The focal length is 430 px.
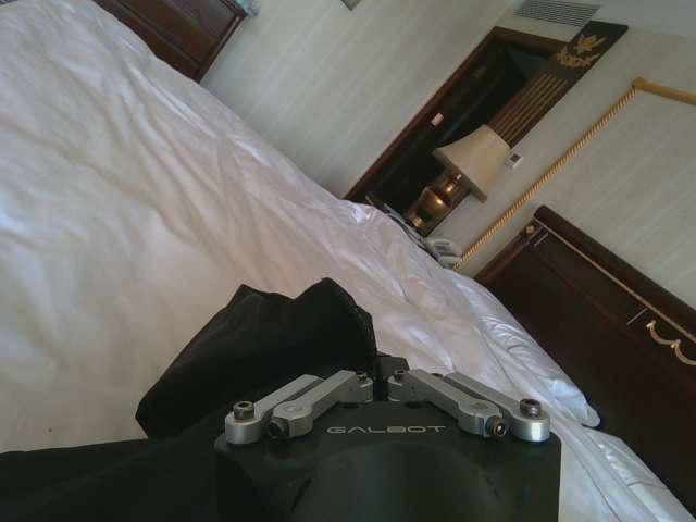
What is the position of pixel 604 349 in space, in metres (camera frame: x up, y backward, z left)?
(-0.347, -1.779, -1.062)

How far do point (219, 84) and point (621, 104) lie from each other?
102.18 inches

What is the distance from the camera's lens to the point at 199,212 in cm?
66.6

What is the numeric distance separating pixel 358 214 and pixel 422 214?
3.367 feet

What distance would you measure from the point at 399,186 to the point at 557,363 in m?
2.362

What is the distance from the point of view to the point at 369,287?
3.334 ft

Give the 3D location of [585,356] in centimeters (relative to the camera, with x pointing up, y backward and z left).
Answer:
(-38.2, -181.9, -100.6)

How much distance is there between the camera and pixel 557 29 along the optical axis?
2.902m

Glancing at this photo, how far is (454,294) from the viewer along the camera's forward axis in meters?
1.544

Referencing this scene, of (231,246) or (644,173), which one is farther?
(644,173)

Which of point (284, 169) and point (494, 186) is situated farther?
point (494, 186)

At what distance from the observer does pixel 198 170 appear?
2.654 ft

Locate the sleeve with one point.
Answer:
[262, 338]

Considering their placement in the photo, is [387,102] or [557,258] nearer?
[557,258]

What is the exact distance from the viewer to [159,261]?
485mm

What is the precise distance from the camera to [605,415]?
167.2 centimetres

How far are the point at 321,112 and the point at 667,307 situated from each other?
2709mm

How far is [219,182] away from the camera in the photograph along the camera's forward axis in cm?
81.9
